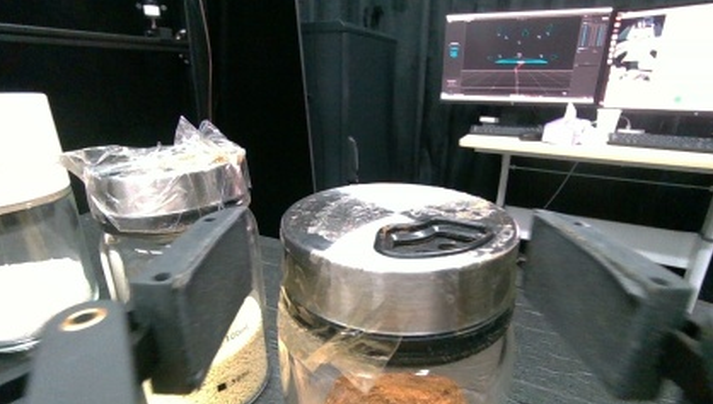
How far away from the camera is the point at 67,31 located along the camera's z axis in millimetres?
989

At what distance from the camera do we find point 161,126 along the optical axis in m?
1.31

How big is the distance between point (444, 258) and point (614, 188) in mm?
1815

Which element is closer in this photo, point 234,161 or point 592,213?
point 234,161

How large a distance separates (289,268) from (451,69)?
169.2 cm

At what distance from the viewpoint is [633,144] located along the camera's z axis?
1.25 m

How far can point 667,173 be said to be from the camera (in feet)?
4.64

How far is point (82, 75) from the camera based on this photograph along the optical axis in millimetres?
1056

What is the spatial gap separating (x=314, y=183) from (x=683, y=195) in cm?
145.2

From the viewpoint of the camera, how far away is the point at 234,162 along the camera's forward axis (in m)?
0.14

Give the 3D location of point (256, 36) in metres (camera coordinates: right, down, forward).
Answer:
(-0.356, -0.590, 1.314)

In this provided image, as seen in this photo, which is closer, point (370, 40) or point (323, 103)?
point (323, 103)

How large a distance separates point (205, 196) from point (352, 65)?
1.45 m

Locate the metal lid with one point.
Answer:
(399, 254)

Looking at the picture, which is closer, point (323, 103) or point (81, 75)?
point (81, 75)

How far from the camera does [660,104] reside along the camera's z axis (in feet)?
4.42

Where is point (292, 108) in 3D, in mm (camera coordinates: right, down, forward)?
(-240, -352, 1387)

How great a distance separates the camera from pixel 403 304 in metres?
0.07
